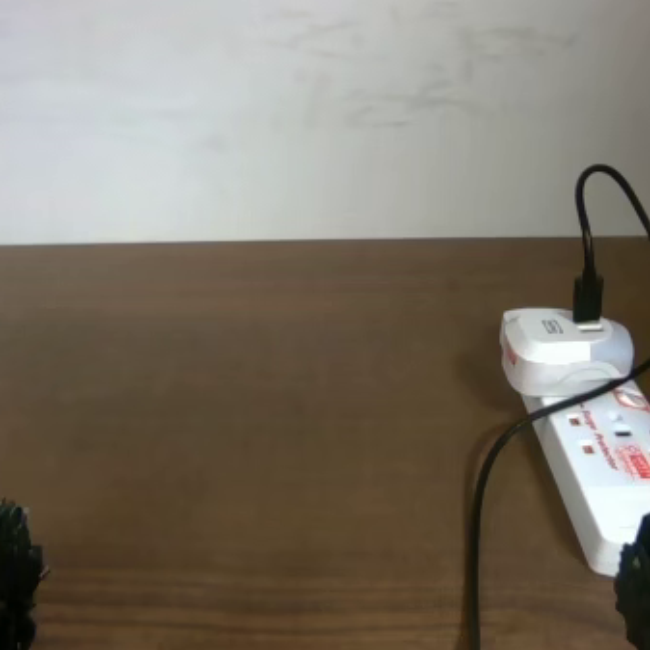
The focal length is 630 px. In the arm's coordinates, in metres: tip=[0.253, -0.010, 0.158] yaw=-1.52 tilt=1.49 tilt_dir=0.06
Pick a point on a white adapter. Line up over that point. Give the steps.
White adapter: at (562, 342)
Spot straight below the gripper: below the image
Error right in the image: about 0.123 m
Error up in the image: about 0.234 m
Image right, in the arm's axes = (cos(yaw), sin(yaw)) = (cos(-1.52), sin(-1.52)) = (0.051, -0.999)
Image up, in the arm's axes = (-sin(yaw), cos(yaw)) = (0.999, 0.051)
Move = error right * image right + error up * image up = 0.123 * (0.051, -0.999) + 0.234 * (0.999, 0.051) = (0.240, -0.111) m
Target = tip + move = (0.253, -0.010) + (0.240, -0.111) = (0.493, -0.121) m
Distance to move = sqrt(0.240^2 + (-0.111)^2) = 0.264 m
Already lined up (within 0.02 m)? 0.264 >= 0.02, so no
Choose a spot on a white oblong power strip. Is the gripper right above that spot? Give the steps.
White oblong power strip: at (631, 469)
Spot straight below the gripper: below the image
Error right in the image: about 0.142 m
Error up in the image: about 0.165 m
Image right, in the arm's axes = (cos(yaw), sin(yaw)) = (cos(-1.52), sin(-1.52)) = (0.051, -0.999)
Image up, in the arm's axes = (-sin(yaw), cos(yaw)) = (0.999, 0.051)
Move = error right * image right + error up * image up = 0.142 * (0.051, -0.999) + 0.165 * (0.999, 0.051) = (0.172, -0.133) m
Target = tip + move = (0.253, -0.010) + (0.172, -0.133) = (0.425, -0.143) m
Distance to move = sqrt(0.172^2 + (-0.133)^2) = 0.217 m
Lined up (within 0.02 m)? 0.217 >= 0.02, so no
